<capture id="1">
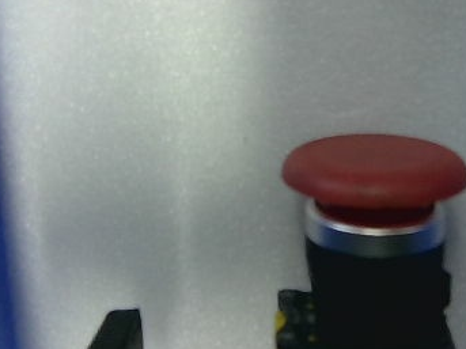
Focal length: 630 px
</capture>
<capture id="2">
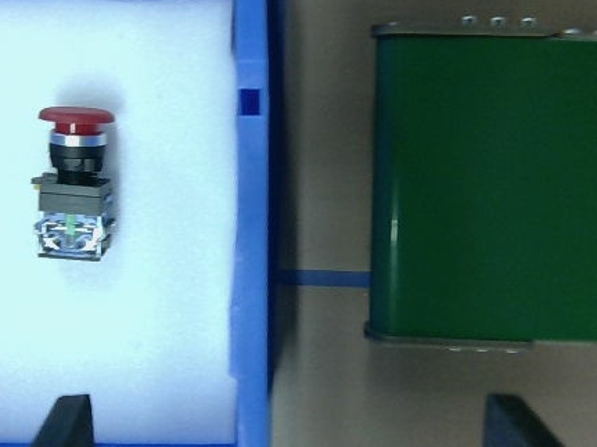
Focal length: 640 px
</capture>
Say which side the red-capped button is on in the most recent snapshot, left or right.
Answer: left
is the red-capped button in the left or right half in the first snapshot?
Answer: right
